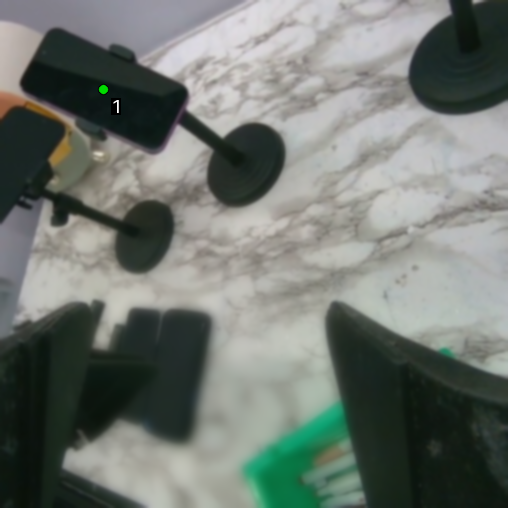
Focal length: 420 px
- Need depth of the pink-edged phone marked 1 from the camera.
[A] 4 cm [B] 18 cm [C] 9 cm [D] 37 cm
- [D] 37 cm
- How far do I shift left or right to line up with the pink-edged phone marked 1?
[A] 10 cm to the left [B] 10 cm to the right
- [A] 10 cm to the left
